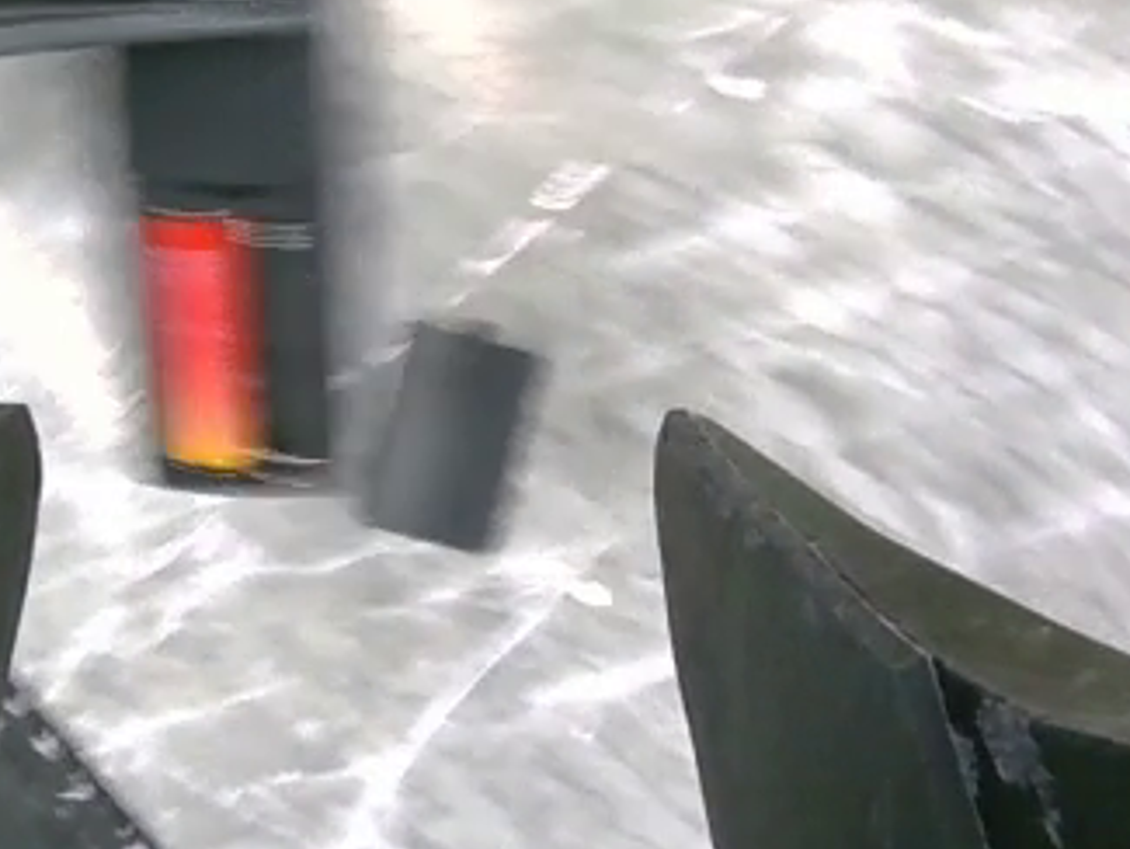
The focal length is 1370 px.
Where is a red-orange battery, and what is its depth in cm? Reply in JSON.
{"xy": [203, 294], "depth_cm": 20.8}
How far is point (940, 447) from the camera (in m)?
0.365
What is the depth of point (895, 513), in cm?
36.5
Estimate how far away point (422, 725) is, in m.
0.369
